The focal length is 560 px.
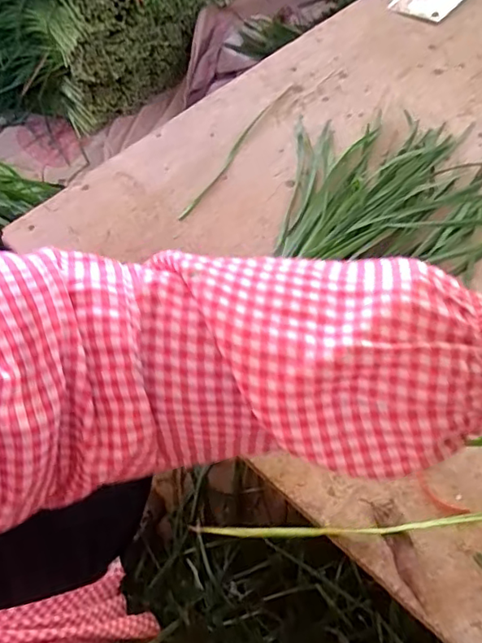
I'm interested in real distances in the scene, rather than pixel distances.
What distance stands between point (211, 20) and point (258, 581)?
121.8 centimetres

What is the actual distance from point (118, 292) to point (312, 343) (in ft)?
0.27

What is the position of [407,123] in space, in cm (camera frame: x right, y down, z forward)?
(19.9, -23.8, 67.4)

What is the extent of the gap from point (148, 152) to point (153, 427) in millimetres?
519

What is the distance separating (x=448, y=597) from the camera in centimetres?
38.8

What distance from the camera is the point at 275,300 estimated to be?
8.16 inches

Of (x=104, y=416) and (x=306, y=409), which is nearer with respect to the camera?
(x=306, y=409)

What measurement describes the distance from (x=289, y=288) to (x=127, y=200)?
0.47m

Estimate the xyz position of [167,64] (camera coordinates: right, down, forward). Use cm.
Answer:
(-18.3, -63.1, 135.2)

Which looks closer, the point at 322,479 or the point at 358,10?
the point at 322,479

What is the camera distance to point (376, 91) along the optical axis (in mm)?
721

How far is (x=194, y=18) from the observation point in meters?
1.30

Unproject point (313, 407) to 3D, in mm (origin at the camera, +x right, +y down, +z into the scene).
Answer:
(25, 30, 199)

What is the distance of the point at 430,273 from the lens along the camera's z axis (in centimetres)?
20.9

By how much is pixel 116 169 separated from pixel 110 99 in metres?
0.74

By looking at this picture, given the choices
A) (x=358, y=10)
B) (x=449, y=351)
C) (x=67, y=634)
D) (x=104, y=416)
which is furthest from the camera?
(x=358, y=10)

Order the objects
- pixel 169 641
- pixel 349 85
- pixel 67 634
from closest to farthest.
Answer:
pixel 67 634 < pixel 169 641 < pixel 349 85

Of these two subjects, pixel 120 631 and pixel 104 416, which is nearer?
pixel 104 416

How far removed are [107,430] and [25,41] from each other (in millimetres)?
1281

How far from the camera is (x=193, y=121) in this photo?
27.21 inches

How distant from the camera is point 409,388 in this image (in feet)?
0.64

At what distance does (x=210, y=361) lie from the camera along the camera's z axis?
20.9 centimetres

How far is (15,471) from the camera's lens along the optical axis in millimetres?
204
